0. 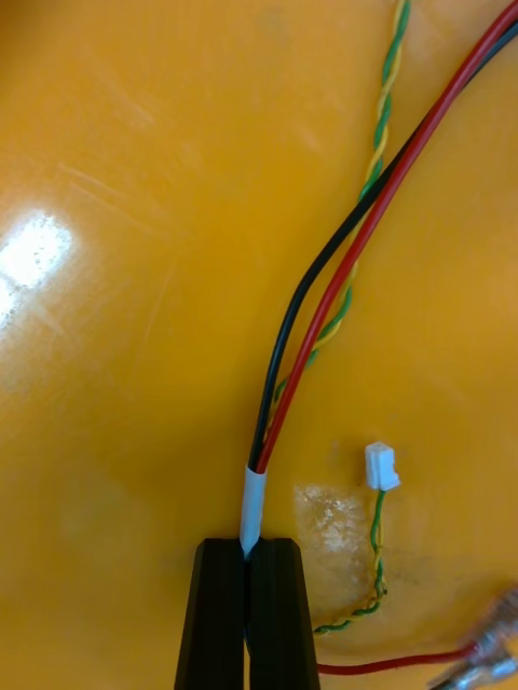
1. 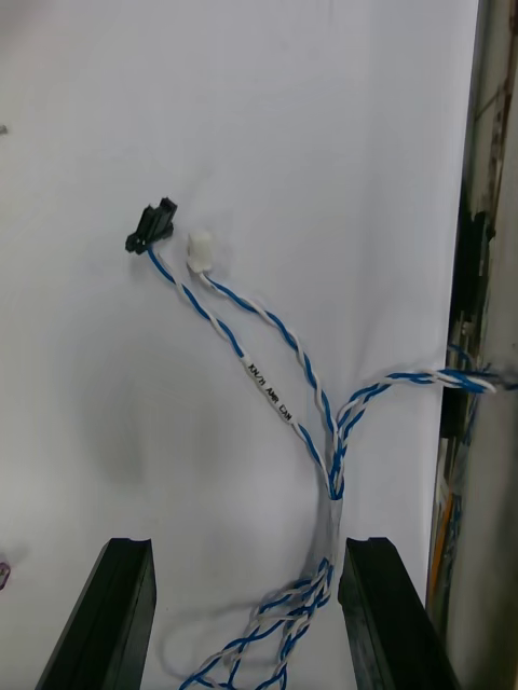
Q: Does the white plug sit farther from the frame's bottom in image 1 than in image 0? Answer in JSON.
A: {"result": "yes"}
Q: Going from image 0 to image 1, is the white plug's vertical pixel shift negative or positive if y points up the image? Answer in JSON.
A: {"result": "positive"}
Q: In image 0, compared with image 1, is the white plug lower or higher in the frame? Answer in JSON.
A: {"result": "lower"}
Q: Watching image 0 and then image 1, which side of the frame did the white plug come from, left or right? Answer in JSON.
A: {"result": "right"}
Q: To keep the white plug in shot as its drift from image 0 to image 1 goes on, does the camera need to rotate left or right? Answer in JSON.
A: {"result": "left"}
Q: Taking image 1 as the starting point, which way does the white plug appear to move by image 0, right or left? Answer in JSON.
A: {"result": "right"}
